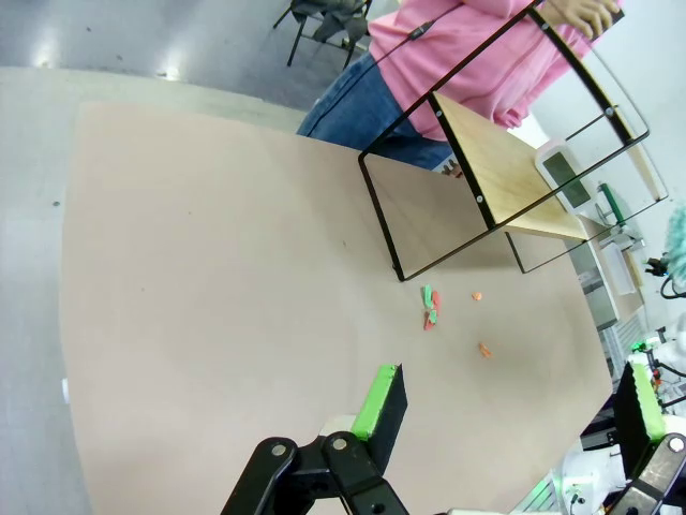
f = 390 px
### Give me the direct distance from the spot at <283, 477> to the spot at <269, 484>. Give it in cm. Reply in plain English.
That's roughly 0.6 centimeters.

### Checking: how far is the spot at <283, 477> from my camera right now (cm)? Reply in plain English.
Somewhere near 8.9 centimeters.

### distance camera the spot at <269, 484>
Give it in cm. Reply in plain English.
8.4 centimeters.

